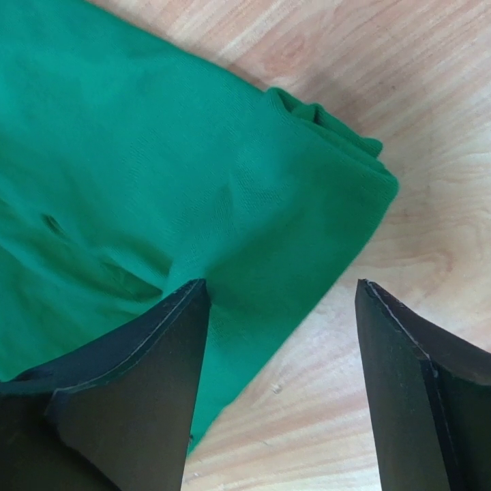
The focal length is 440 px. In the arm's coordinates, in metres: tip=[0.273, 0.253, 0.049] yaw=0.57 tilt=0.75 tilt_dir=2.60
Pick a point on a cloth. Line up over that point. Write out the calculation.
Cloth: pixel (84, 172)
Going straight down, the gripper lands at: (303, 277)
Error right in the image ≈ -0.112 m
Error up in the image ≈ 0.037 m
Image right, in the arm's axes = (cos(yaw), sin(yaw)) = (cos(0.57), sin(0.57)) = (0.842, 0.540)
Image up, in the arm's axes = (-sin(yaw), cos(yaw)) = (-0.540, 0.842)
Move = error right × image right + error up × image up = -0.112 × (0.842, 0.540) + 0.037 × (-0.540, 0.842) = (-0.114, -0.029) m
Target = tip + move = (0.273, 0.253) + (-0.114, -0.029) = (0.159, 0.224) m
Distance to move = √((-0.114)² + (-0.029)²) = 0.118 m
Lined up already (within 0.02 m)? 0.118 ≥ 0.02, so no
